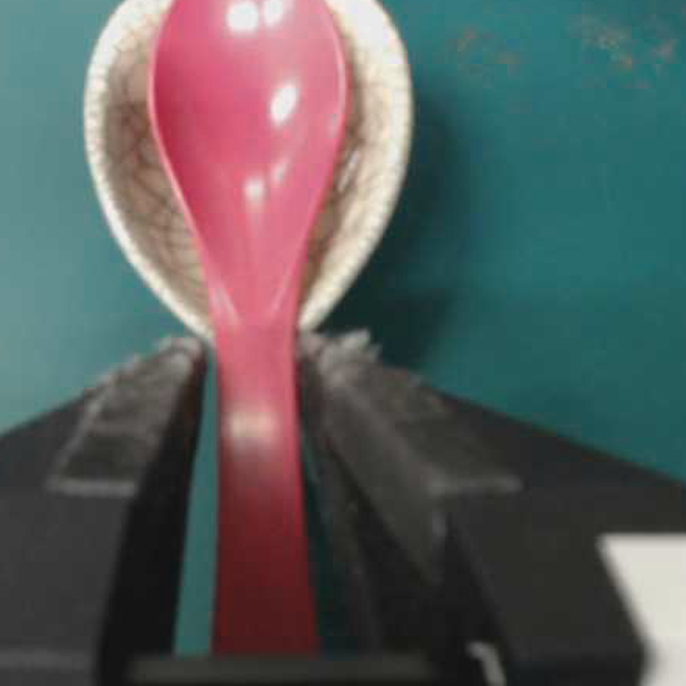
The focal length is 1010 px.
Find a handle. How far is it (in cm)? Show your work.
Pixel: (265, 604)
Endpoints: (220, 485), (301, 485)
Apparent span = 301 − 220 = 81 px
Actual span ≈ 1.3 cm
Depth = focal length × actual span / apparent span = 1010 × 1.3 / 81 = 16.2 cm
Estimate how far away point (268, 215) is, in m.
0.19
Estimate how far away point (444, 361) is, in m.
0.20
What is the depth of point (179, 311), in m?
0.18
